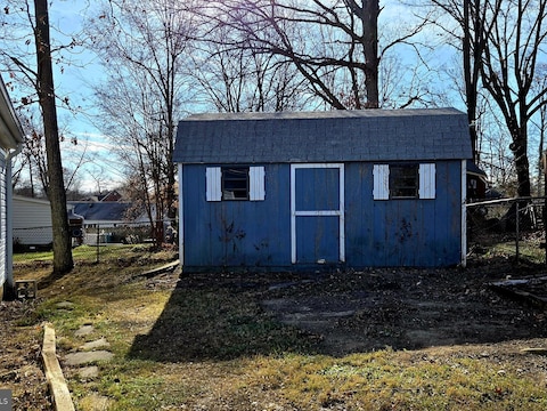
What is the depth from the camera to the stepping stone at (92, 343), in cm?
484.8
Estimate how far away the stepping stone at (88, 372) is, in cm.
396.3
